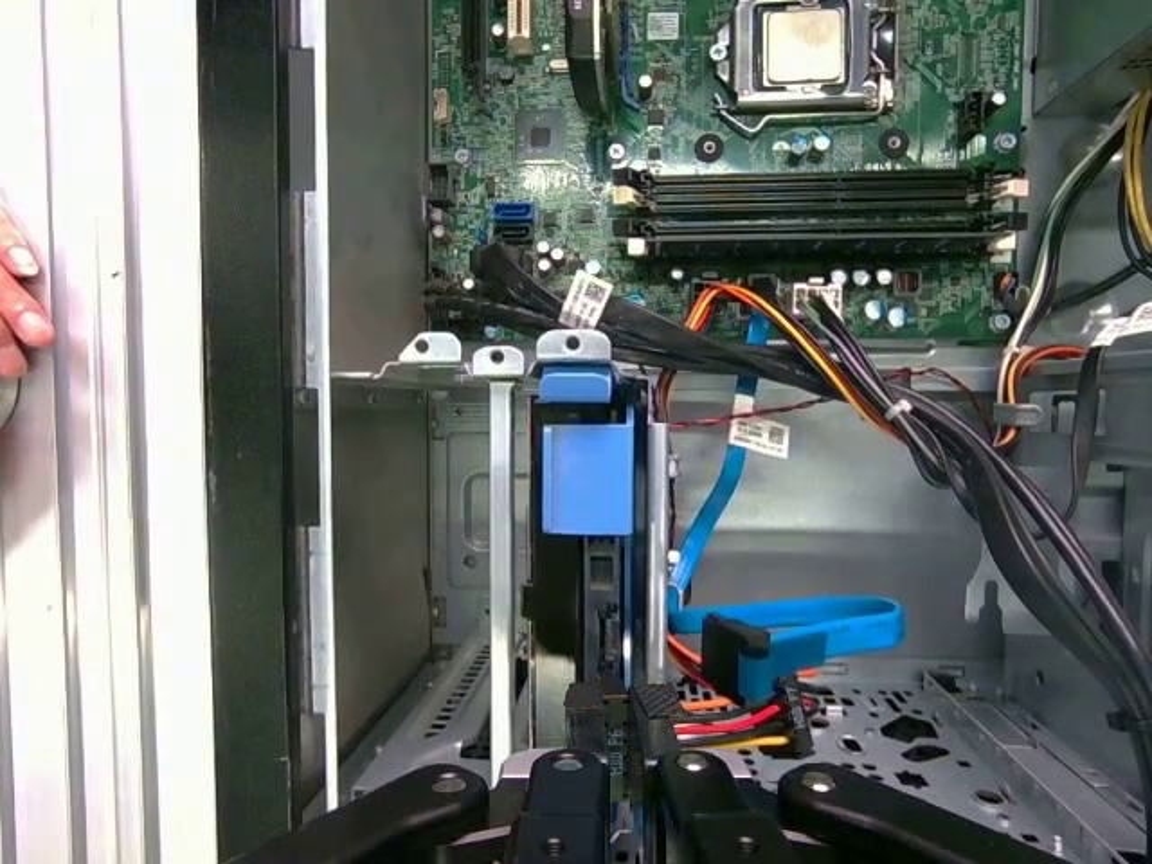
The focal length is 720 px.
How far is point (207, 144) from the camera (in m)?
0.16
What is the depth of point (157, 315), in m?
0.35
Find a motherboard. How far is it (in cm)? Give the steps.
Location: (789, 148)
Edges: (429, 171), (1019, 171)
Size in pixels = 1019 - 429 = 590 px
Actual size: about 24.1 cm
Distance = focal length * actual size / size in pixels = 720 * 24.1 / 590 = 29.4 cm
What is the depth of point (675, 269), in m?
0.29
